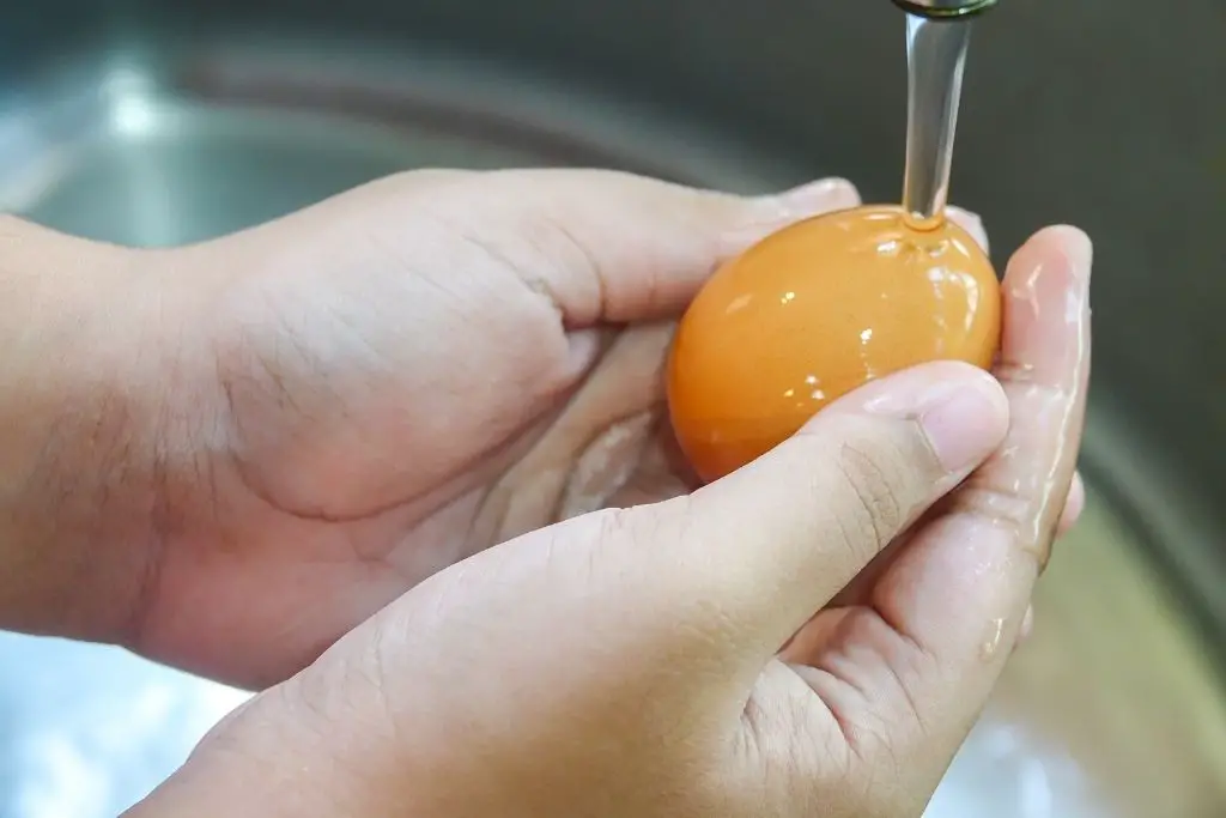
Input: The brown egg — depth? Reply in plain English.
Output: 11.7 in or so.
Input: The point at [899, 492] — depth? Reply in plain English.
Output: 10.9 in or so.
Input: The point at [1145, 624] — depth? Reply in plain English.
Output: 16.1 in or so.
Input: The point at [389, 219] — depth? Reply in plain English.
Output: 13.1 in or so.
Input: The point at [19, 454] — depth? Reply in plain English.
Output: 12.8 in or so.
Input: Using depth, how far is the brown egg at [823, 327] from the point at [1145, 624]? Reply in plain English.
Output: approx 5.9 in
